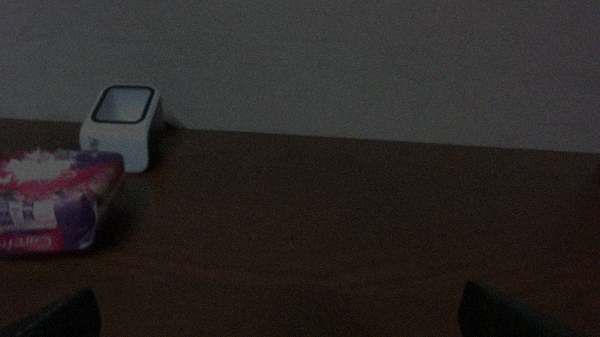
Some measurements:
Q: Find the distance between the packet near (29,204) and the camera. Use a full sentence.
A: The packet near (29,204) appears at a camera distance of 29cm.
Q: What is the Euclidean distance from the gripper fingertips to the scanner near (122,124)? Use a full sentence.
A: From the end effector fingertips to the scanner near (122,124) it is 42cm.
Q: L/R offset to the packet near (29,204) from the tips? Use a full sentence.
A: Relative to the jaws, the side-to-side position of the packet near (29,204) is 20cm to the left.
